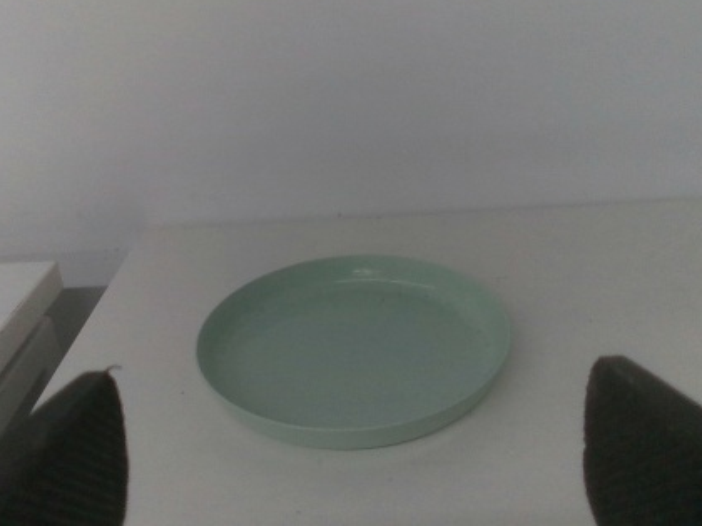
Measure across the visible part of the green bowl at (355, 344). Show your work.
Actual span: about 17.9 cm
Edges: (198, 352), (507, 352)
Span in pixels = 507 - 198 = 309 px
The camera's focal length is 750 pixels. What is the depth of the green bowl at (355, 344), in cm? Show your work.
Distance from the camera = focal length * actual span / span in pixels = 750 * 17.9 / 309 = 43.4 cm
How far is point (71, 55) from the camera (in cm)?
59.0
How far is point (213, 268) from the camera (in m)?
0.577
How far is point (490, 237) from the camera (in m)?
0.585
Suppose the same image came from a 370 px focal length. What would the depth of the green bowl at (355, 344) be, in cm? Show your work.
Distance from the camera = focal length * actual span / span in pixels = 370 * 17.9 / 309 = 21.4 cm
